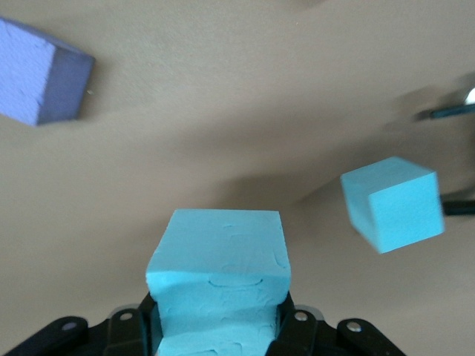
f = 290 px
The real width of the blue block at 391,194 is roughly 91 mm.
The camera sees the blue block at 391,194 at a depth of 237 mm.
